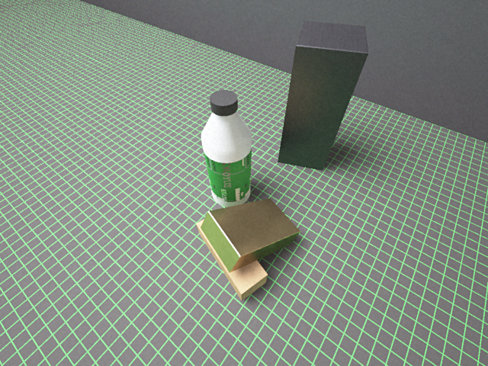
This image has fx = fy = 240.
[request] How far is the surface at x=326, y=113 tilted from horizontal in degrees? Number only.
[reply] 90
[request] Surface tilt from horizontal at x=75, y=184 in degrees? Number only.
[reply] 0
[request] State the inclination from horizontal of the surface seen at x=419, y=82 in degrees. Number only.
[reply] 90
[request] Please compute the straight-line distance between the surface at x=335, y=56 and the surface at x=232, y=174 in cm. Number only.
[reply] 18.2
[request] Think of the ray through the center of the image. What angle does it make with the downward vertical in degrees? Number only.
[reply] 38
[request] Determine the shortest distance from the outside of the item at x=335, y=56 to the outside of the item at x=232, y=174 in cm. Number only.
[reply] 7.1
